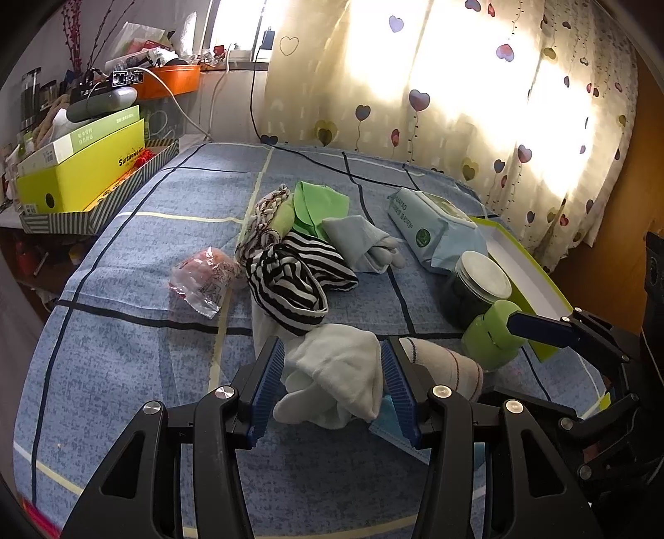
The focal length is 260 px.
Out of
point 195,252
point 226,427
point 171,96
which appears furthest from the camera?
point 171,96

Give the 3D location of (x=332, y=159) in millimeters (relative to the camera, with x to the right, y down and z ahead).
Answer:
(6, -269, 534)

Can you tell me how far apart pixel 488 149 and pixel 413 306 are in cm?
67.1

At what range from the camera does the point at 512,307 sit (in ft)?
0.654

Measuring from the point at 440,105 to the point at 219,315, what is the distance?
73.0cm

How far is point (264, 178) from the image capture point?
38.6 centimetres

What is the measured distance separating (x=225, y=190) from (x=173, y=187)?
87 millimetres

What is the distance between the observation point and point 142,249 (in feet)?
0.729

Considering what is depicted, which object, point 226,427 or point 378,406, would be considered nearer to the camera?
point 226,427

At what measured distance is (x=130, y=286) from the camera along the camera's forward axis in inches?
7.30

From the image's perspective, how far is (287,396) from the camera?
0.136 meters

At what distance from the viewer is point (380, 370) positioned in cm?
15.8

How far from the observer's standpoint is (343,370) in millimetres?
140

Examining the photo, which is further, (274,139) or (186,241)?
(274,139)

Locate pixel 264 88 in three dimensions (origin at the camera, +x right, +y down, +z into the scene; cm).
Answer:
(-15.6, -45.3, 47.1)

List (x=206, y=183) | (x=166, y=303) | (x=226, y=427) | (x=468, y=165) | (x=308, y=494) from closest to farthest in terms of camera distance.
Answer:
1. (x=226, y=427)
2. (x=308, y=494)
3. (x=166, y=303)
4. (x=206, y=183)
5. (x=468, y=165)

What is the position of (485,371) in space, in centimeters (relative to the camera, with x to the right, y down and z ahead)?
(15.2, 9.1, 20.5)

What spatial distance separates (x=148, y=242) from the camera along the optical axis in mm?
232

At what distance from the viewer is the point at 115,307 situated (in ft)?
0.544

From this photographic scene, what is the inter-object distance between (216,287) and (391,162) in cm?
57.5

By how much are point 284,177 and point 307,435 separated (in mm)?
377

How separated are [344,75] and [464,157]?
17.65 inches

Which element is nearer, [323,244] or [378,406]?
[378,406]
